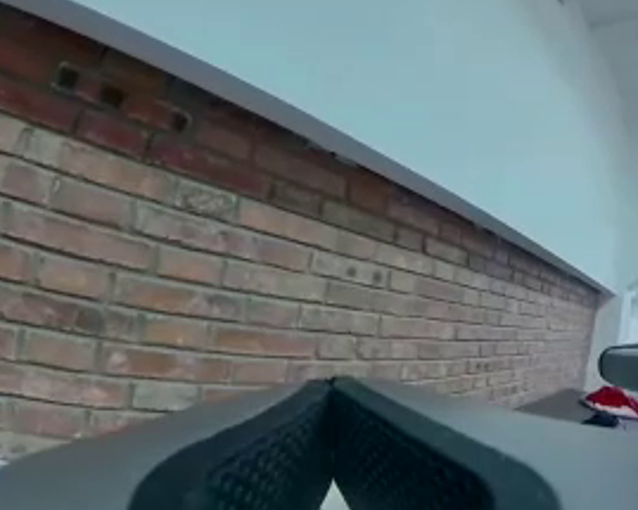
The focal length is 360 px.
Range to pixel <366, 319>?
A) 171.5 cm
B) 86.3 cm
Answer: B) 86.3 cm
In this picture, how far from the camera is pixel <553, 432>?
A) 7.3 cm
B) 4.6 cm
Answer: A) 7.3 cm
Of pixel <55, 77> and pixel <214, 259>, is the latter farther from the camera?
A) No
B) Yes
Answer: B) Yes
State how much farther from the camera pixel <558, 48> is than pixel <224, 74>.
A) 86.9 cm
B) 149.5 cm
Answer: A) 86.9 cm
